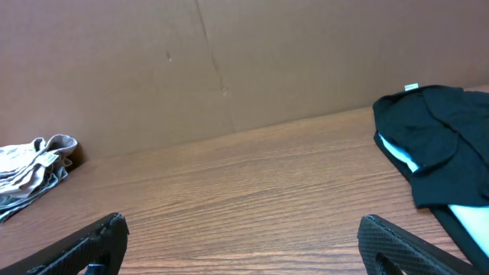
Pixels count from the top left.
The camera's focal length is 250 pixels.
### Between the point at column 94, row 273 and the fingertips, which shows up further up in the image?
The fingertips.

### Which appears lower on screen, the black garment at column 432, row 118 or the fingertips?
The fingertips.

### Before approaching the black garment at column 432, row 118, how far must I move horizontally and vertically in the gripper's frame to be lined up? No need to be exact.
30 centimeters to the right; 7 centimeters down.

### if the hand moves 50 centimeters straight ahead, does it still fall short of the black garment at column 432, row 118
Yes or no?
No.

